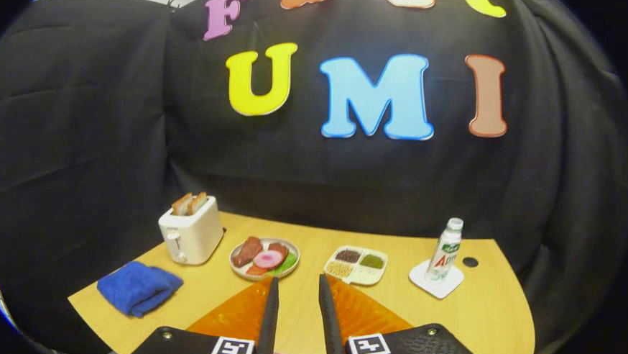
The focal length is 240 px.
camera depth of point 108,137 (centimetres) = 73.2
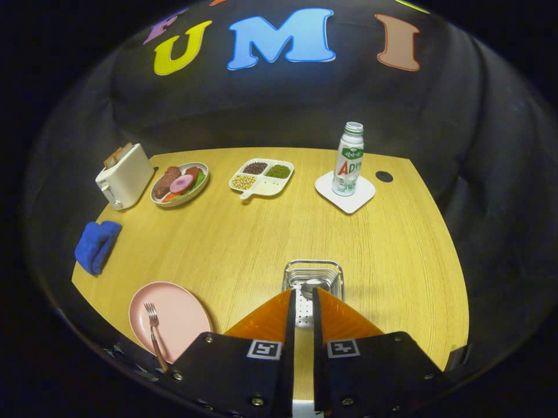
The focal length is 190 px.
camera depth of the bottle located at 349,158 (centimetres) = 36.2
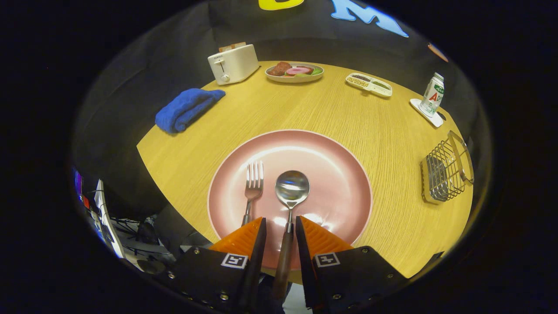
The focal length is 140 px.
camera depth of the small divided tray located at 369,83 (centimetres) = 34.0
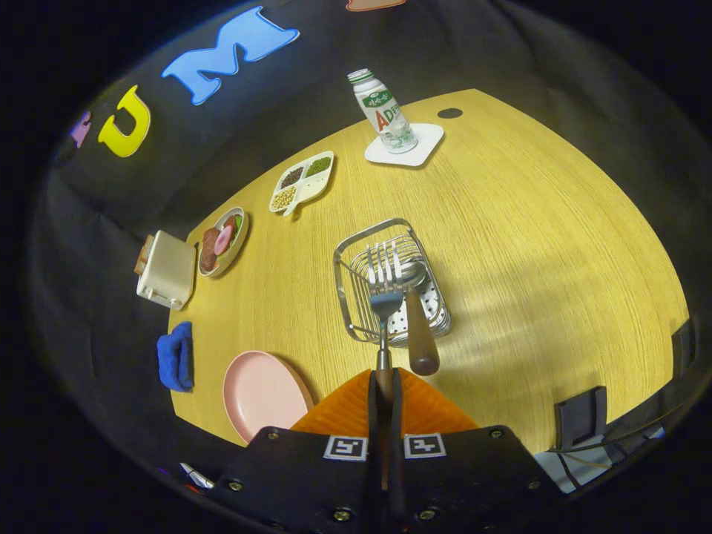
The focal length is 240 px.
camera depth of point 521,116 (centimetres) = 29.8
